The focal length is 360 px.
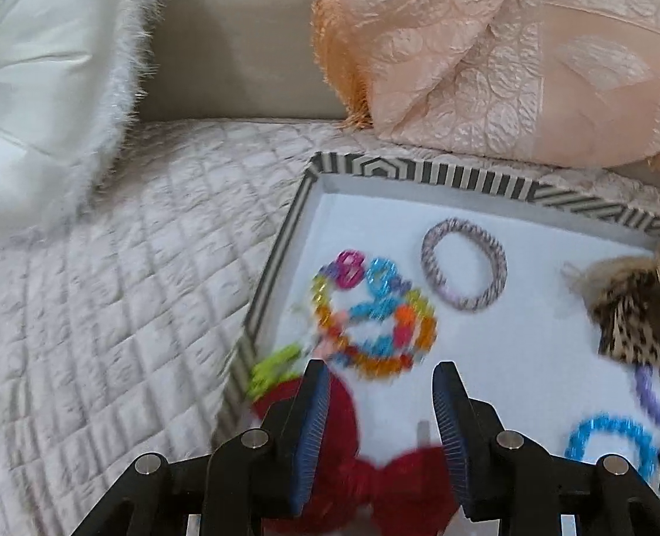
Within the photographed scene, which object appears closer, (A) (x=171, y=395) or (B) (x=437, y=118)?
(A) (x=171, y=395)

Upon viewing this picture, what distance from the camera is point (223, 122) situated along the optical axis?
366mm

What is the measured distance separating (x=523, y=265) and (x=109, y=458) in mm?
294

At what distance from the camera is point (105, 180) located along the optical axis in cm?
31.8

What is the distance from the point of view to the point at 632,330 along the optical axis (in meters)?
0.166

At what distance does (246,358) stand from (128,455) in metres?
0.110

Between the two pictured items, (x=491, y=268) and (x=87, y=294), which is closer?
(x=491, y=268)

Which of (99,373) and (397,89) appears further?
(397,89)

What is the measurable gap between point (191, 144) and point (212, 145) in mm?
27

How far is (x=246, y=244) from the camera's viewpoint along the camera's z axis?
24.8 cm

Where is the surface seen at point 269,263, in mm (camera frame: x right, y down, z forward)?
(-32, -3, 189)

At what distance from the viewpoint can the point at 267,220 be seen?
25.6 cm

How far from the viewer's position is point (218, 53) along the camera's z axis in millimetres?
314

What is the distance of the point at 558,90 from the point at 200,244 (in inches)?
11.48

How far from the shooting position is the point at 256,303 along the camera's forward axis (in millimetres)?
180

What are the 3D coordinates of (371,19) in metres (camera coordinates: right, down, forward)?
(0.022, -0.171, 0.205)

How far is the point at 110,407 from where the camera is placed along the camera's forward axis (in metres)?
0.194

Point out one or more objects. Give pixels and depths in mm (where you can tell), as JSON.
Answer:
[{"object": "red bow", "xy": [406, 495], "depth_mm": 136}, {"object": "striped-rim tray", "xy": [443, 176], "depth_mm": 219}, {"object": "peach fringed cloth", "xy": [559, 21], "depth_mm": 177}, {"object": "brown scrunchie", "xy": [647, 325], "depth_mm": 154}, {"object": "woven ring", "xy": [429, 262]}, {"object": "white round cushion", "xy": [43, 68]}]
